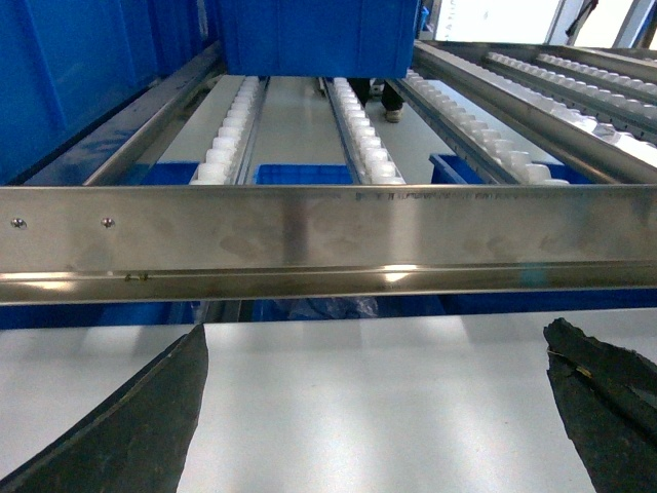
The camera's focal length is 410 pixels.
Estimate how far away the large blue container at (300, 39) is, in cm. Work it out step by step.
Physical span ≈ 32.0 cm
Endpoints: (223, 39), (413, 39)
Span in pixels = 413 − 223 = 190 px
Distance from the camera = focal length × physical span ÷ span in pixels = 410 × 32.0 ÷ 190 = 69.1 cm
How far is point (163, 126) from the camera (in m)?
0.426
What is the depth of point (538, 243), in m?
0.311
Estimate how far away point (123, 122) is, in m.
0.382
